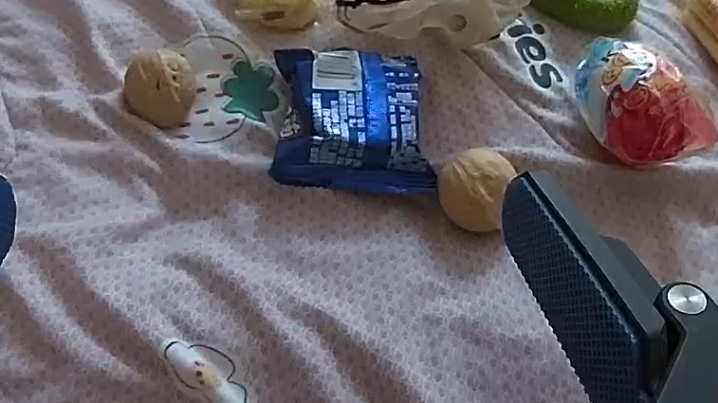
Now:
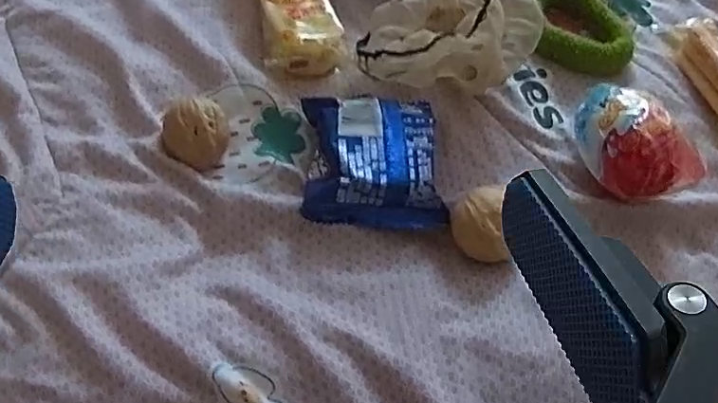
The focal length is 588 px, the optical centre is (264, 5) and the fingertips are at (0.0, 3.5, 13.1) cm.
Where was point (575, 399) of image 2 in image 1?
[575, 390]
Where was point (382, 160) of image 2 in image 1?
[361, 117]
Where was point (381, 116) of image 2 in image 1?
[361, 69]
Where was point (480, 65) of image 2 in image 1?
[469, 15]
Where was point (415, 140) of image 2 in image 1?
[398, 96]
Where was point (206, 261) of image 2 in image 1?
[166, 226]
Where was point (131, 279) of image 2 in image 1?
[80, 244]
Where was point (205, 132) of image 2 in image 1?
[168, 86]
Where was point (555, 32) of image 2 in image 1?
out of view
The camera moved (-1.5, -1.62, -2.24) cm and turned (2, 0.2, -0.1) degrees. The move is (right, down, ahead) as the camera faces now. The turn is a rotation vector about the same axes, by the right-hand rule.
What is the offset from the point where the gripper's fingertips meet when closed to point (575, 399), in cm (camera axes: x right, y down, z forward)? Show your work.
Same point in image 1: (575, 390)
Lens distortion: too large to triangulate
Depth: about 17.3 cm
Right of the camera: about 12.6 cm
Down from the camera: about 16.0 cm
Offset = (right, down, depth) - fingertips = (12.6, 16.0, 17.3) - (0.0, 3.5, 13.1) = (12.6, 12.5, 4.2) cm
Between the fingers? no
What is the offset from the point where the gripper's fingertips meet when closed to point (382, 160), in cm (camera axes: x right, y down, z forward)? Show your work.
Same point in image 1: (361, 117)
Lens distortion: too large to triangulate
Depth: about 25.9 cm
Right of the camera: about 5.4 cm
Down from the camera: about 7.1 cm
Offset = (right, down, depth) - fingertips = (5.4, 7.1, 25.9) - (0.0, 3.5, 13.1) = (5.4, 3.6, 12.8) cm
Between the fingers? no
